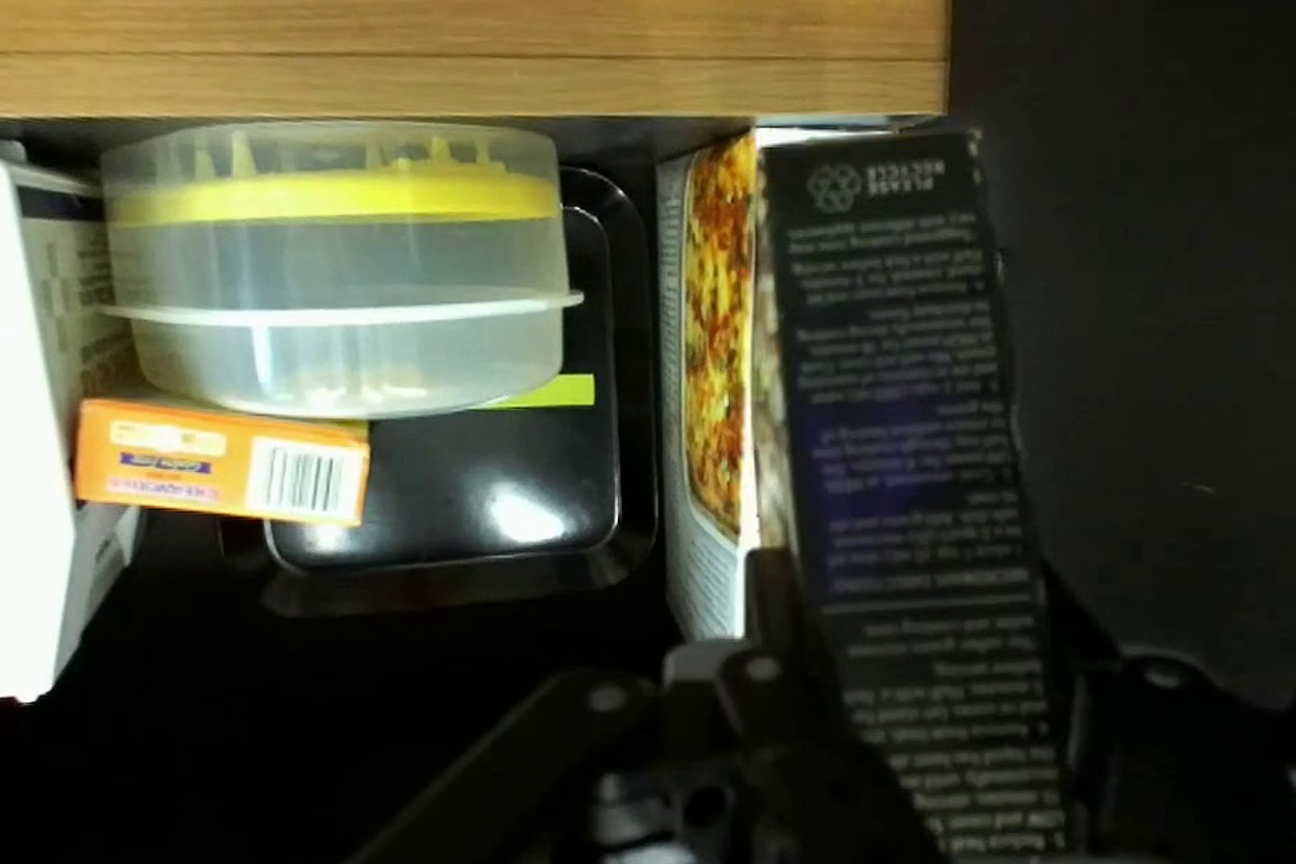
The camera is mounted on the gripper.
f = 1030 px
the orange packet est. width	4.0 cm
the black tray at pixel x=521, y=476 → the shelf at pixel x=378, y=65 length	32.8 cm
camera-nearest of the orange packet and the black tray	The orange packet
